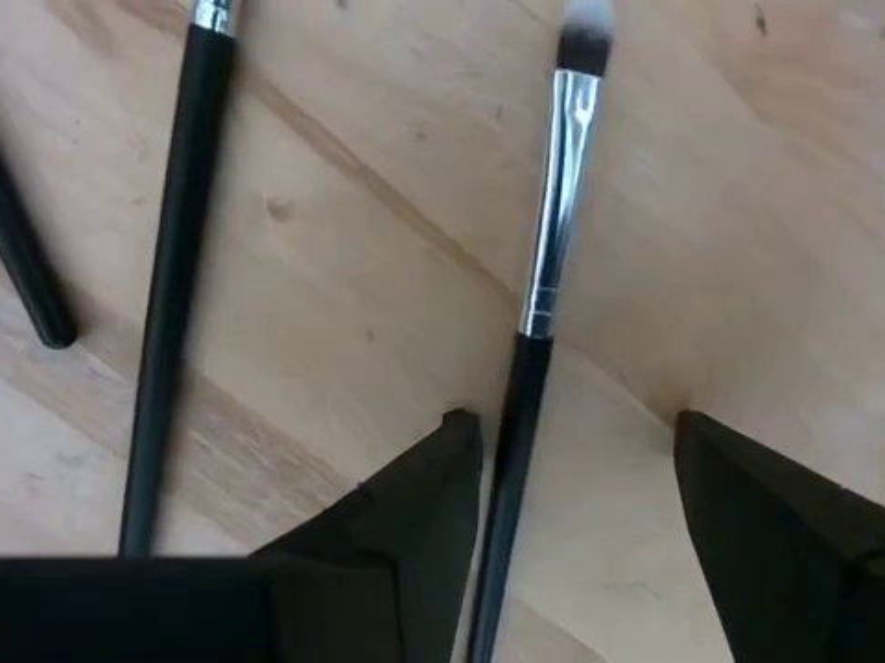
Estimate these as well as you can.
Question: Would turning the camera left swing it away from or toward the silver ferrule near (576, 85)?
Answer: away from

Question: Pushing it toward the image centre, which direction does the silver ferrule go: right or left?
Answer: left

